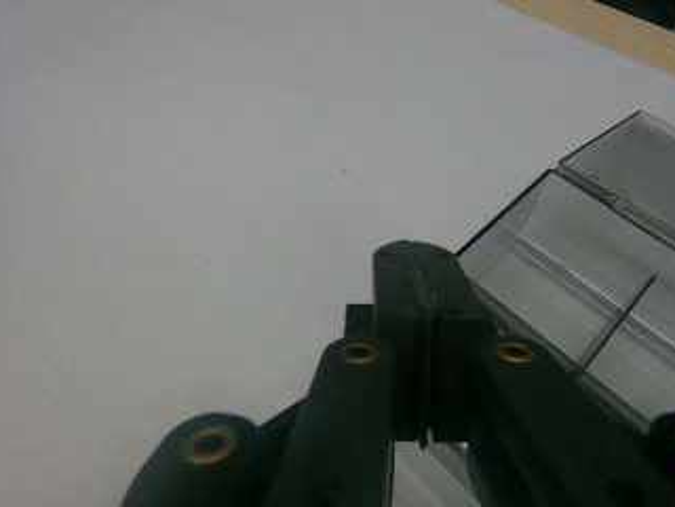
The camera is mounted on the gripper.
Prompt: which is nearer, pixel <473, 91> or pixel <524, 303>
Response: Pixel <524, 303>

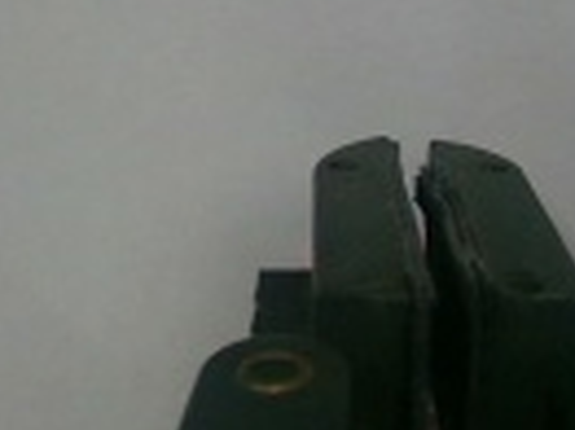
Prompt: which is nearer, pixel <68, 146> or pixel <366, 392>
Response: Pixel <366, 392>

